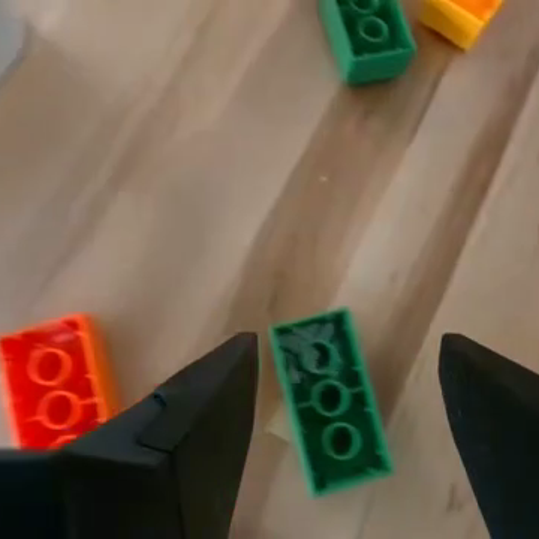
**The arm must reach the red block at pixel [53, 381], starting from the green block at pixel [328, 397]; which direction across the image is that, left or right?
1. left
2. right**
1. left

**To make the red block at pixel [53, 381] bump the green block at pixel [328, 397] by a sideways shove, should the shove go leftward or rightward, as the camera sees it?
1. rightward
2. leftward**
1. rightward

